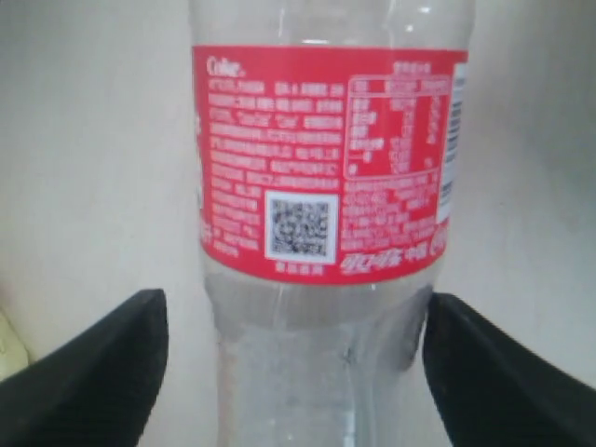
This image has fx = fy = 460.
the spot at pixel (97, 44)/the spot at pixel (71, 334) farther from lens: The spot at pixel (71, 334)
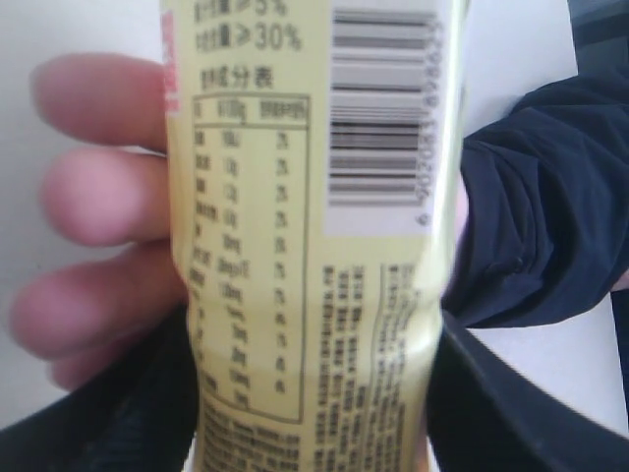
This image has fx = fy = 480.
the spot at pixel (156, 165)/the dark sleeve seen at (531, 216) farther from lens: The dark sleeve seen at (531, 216)
